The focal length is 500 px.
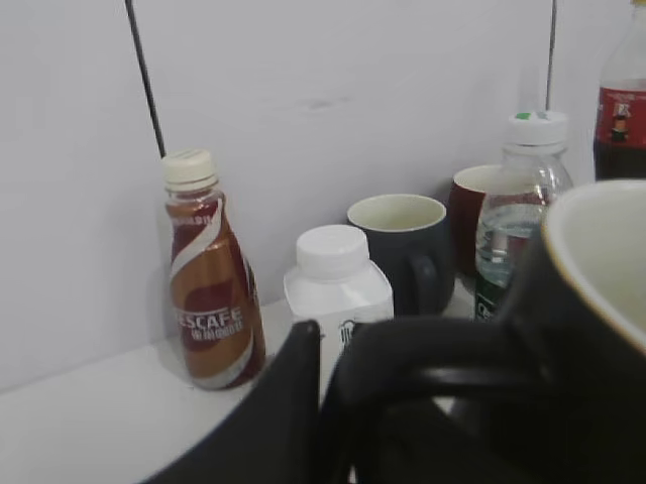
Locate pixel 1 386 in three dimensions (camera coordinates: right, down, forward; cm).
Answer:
(-23.1, 11.7, 36.0)

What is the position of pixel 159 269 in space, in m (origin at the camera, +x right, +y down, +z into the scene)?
(-0.126, 0.035, 0.386)

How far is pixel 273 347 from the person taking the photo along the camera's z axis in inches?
15.10

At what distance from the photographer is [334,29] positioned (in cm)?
39.1

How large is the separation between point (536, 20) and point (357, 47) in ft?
0.674

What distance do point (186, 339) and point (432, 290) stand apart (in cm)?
16.9

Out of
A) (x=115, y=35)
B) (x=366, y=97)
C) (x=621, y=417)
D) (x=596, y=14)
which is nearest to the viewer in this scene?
(x=621, y=417)

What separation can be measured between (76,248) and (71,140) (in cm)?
7.6

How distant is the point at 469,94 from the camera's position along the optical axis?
47.9cm

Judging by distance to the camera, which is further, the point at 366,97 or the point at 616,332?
the point at 366,97

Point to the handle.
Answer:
(423, 368)

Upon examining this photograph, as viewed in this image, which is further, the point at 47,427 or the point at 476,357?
the point at 47,427

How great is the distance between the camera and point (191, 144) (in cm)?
36.6

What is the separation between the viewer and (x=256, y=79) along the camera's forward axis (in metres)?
0.374

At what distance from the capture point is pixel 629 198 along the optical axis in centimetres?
11.7

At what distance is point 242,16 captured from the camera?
1.163ft

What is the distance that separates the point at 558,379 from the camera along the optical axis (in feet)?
0.254

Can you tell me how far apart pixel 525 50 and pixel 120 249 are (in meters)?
0.417
